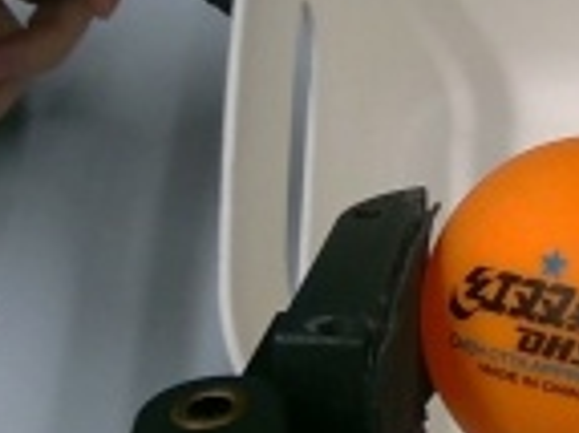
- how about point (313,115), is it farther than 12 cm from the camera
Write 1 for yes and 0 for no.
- 1
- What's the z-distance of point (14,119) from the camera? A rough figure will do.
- ~36 cm
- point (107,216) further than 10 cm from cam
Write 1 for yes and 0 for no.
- 1
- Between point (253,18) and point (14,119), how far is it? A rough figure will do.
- ~20 cm
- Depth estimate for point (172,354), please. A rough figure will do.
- ~31 cm
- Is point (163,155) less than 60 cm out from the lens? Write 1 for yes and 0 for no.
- 1
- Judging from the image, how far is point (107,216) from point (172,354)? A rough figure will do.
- ~6 cm
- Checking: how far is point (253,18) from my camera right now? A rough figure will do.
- ~18 cm
